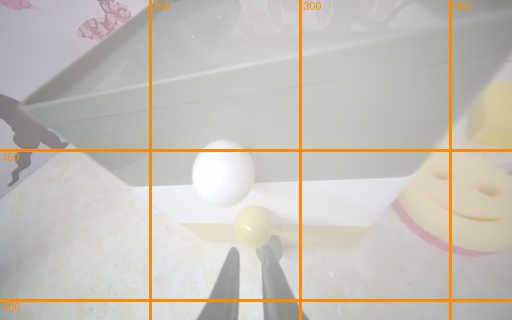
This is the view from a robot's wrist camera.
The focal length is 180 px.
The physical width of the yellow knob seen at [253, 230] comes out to 1.1 inches.
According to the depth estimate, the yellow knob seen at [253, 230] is 4.9 inches from the camera.
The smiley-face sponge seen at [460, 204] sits 6.9 inches from the camera.
